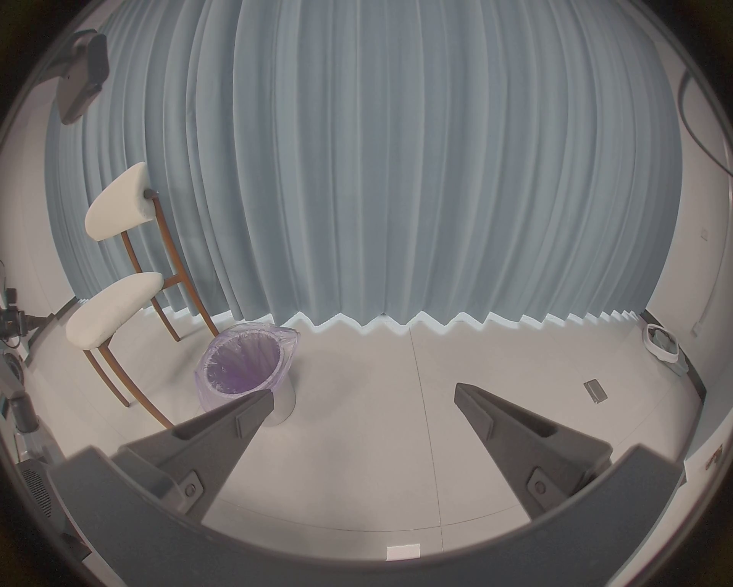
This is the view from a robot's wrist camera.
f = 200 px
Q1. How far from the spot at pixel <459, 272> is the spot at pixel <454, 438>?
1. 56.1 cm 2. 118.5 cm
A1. 1

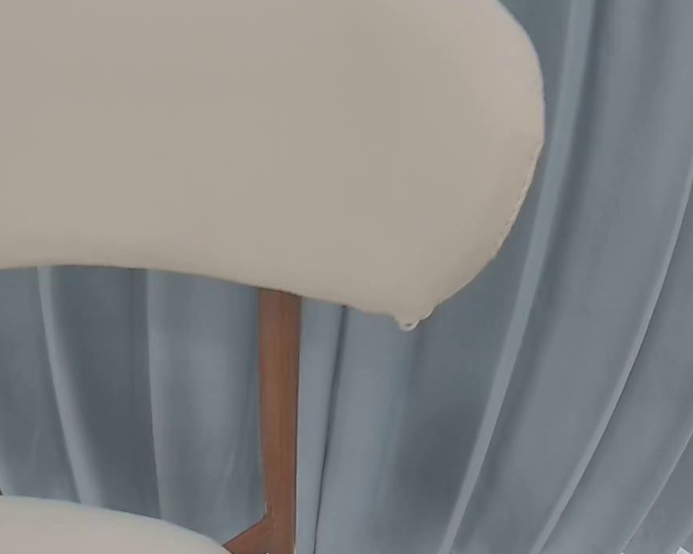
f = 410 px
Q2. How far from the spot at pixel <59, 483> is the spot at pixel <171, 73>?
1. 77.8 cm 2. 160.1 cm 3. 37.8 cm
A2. 1

